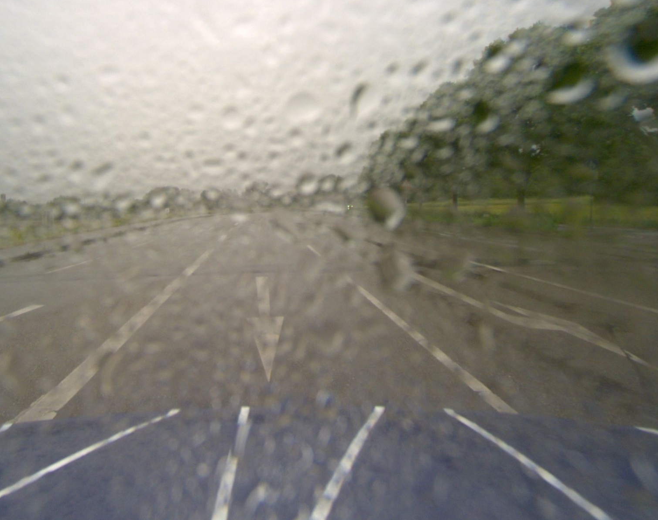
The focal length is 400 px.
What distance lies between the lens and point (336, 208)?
59.5m

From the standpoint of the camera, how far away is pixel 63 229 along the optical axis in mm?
19106

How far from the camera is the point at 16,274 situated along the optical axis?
9.85 metres

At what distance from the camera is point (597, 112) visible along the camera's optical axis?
61.0 feet

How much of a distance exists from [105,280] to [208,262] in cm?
307

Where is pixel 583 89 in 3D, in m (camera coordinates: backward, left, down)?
(-19.43, -10.85, -7.63)

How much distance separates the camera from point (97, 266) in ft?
35.0

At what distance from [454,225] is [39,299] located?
2254cm

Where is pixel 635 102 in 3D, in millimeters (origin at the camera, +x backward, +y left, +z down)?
(-17686, -11589, -6272)

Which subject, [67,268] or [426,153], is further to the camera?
[426,153]

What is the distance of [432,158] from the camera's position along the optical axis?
34.4 m

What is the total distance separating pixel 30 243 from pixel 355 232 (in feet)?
50.5

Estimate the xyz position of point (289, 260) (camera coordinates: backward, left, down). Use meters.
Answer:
(-11.50, 1.22, 0.00)

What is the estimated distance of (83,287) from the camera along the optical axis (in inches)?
316

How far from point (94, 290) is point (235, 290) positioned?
3.12m

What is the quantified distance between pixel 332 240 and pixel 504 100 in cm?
1596

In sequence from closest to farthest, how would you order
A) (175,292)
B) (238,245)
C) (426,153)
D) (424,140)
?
(175,292) < (238,245) < (424,140) < (426,153)

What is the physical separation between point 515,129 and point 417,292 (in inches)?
831

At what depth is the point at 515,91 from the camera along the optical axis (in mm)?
24613

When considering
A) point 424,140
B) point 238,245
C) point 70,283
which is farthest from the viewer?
point 424,140

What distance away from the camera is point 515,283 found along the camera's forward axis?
332 inches

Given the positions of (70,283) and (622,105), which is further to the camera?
(622,105)

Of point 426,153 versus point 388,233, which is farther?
point 426,153
